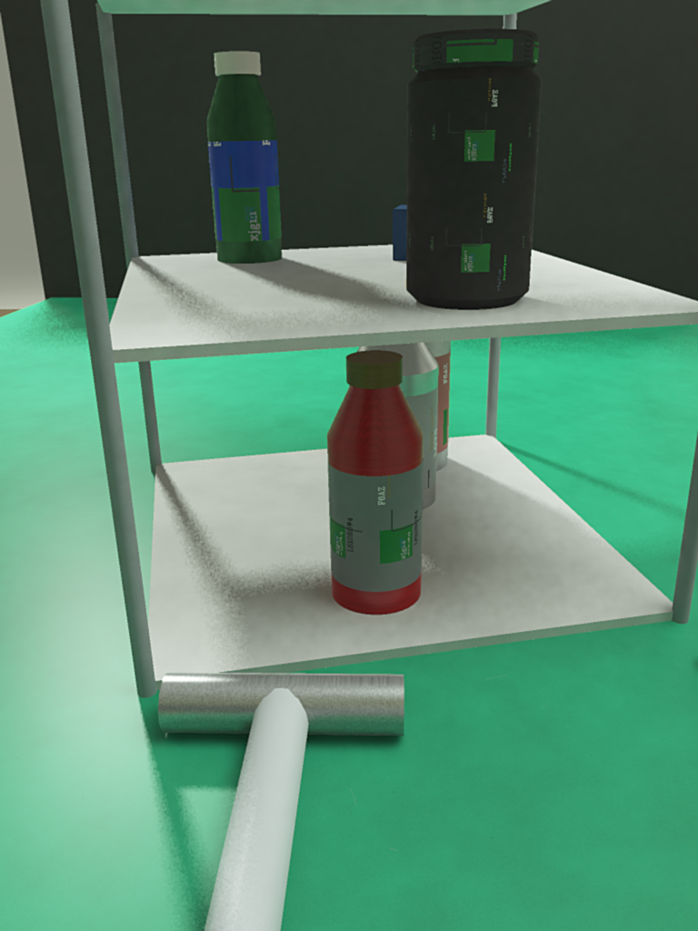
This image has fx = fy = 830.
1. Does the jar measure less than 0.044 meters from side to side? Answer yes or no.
No
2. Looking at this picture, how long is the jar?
0.123 meters
